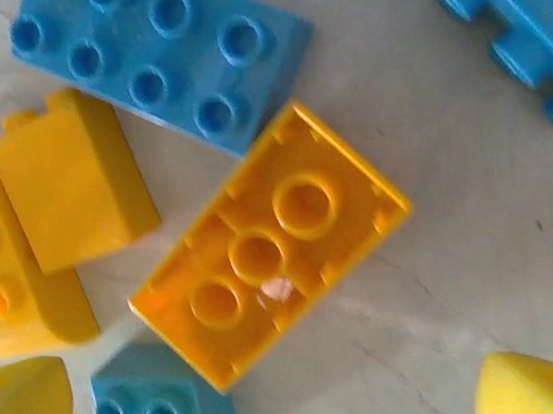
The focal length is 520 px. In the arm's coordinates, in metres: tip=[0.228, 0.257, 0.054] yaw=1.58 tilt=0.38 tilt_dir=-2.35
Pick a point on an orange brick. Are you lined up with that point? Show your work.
Orange brick: pixel (271, 264)
Spot straight below the gripper: (298, 327)
Error right in the image ≈ -0.007 m
Error up in the image ≈ 0.013 m
Image right, in the arm's axes = (cos(yaw), sin(yaw)) = (cos(1.58), sin(1.58)) = (-0.009, 1.000)
Image up, in the arm's axes = (-sin(yaw), cos(yaw)) = (-1.000, -0.009)
Move = error right * image right + error up * image up = -0.007 * (-0.009, 1.000) + 0.013 * (-1.000, -0.009) = (-0.013, -0.007) m
Target = tip + move = (0.228, 0.257) + (-0.013, -0.007) = (0.215, 0.250) m
Length of the move = sqrt((-0.013)^2 + (-0.007)^2) = 0.015 m
Lined up (within 0.02 m)? 0.015 < 0.02, so yes
